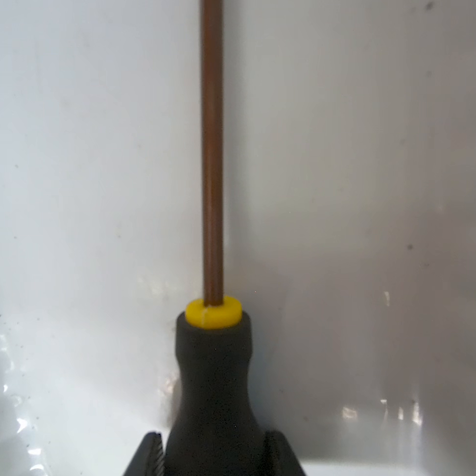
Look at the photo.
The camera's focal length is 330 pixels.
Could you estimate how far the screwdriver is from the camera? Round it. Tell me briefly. It's roughly 8 cm from the lens.
